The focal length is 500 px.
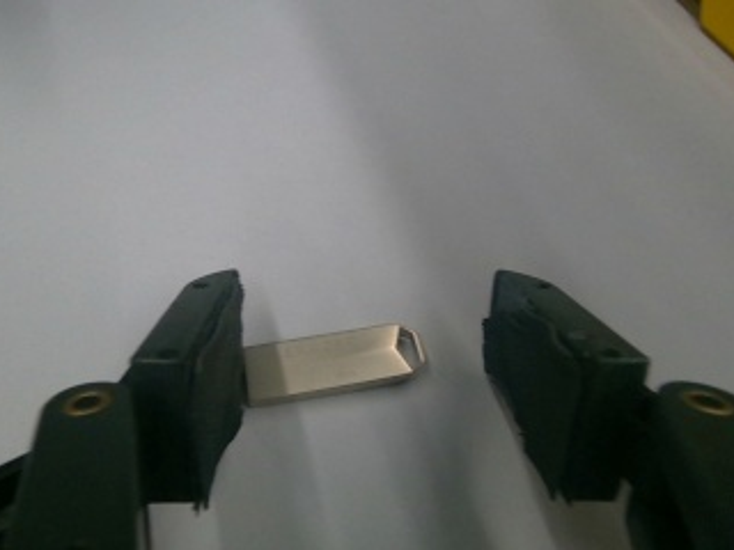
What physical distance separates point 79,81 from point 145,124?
0.096ft

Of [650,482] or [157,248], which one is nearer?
[650,482]

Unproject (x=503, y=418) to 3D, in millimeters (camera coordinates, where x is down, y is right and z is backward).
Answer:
(30, 28, -108)

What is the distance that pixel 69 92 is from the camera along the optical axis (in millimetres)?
142

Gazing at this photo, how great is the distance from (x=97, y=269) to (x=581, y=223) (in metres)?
0.124

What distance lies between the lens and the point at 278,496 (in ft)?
0.310

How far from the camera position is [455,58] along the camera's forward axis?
0.551 ft

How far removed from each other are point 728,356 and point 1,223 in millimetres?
177

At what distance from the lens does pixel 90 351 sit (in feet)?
0.341

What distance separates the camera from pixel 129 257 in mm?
116

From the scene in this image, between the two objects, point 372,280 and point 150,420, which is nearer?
point 150,420

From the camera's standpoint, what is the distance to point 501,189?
14.1 cm

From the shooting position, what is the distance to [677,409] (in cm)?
6.5

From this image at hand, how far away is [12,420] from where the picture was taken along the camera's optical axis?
9.5cm

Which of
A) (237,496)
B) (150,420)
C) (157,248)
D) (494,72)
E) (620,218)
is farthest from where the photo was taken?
(494,72)

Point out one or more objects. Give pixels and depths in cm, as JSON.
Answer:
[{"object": "tabletop", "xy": [184, 138], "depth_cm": 13.8}, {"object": "flat metal stick", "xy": [333, 365], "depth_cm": 10.8}]

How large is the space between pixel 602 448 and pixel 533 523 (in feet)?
0.117

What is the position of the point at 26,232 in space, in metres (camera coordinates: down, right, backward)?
(-0.011, -0.085, -0.117)
